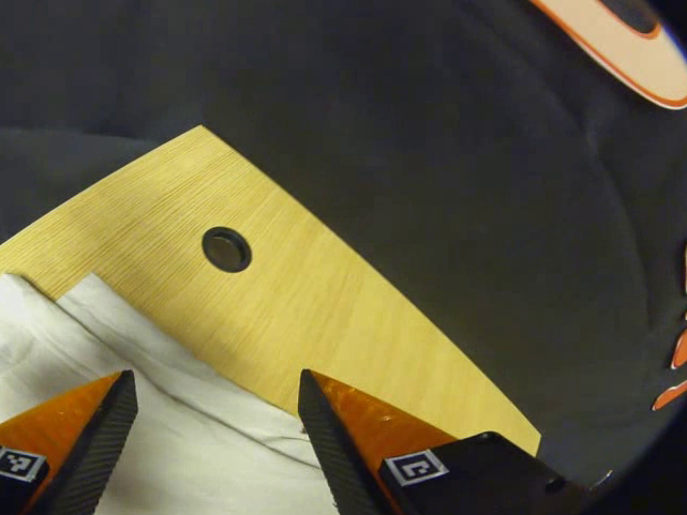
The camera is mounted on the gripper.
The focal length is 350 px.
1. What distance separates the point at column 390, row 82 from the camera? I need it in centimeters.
It's 29.8cm away.
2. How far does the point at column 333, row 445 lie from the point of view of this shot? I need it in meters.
0.099m from the camera.
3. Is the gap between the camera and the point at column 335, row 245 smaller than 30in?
Yes
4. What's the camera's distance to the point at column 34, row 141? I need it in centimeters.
Looks like 28.3cm.
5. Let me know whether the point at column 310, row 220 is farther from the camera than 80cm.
No
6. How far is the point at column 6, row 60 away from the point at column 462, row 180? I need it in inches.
Straight line: 20.9in.
